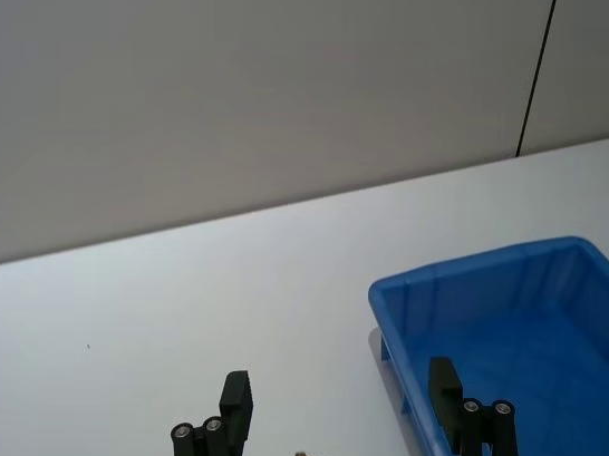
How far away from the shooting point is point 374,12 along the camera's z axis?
0.390 metres

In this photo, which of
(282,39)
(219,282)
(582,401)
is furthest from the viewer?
(219,282)

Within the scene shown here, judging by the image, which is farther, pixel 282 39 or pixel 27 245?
pixel 27 245

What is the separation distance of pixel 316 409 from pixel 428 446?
110 mm

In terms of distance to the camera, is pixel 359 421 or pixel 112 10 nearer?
pixel 359 421

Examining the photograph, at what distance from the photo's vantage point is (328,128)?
0.452 meters

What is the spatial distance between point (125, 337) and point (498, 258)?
0.304 m

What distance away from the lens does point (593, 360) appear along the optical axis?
0.314 m

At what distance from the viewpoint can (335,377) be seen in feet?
1.091

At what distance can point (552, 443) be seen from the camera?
10.93 inches

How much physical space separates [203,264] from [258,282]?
61mm

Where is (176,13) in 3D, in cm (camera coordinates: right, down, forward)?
(-10.2, -17.2, 35.6)

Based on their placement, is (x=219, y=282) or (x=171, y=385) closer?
(x=171, y=385)

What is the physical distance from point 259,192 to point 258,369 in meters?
0.203

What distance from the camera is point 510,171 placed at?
506 millimetres

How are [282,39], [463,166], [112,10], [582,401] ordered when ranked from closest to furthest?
1. [582,401]
2. [112,10]
3. [282,39]
4. [463,166]

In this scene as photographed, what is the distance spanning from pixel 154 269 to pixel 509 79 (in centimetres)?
41.9

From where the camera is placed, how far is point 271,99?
0.419 m

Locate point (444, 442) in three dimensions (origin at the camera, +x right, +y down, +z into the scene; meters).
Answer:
(0.071, 0.109, 0.219)

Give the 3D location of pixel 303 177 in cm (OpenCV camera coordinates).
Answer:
(0.0, -5.5, 48.2)

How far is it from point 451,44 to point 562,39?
13.2 centimetres

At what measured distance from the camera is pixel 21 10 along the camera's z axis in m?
0.331

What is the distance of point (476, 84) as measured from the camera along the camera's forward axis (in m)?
0.459
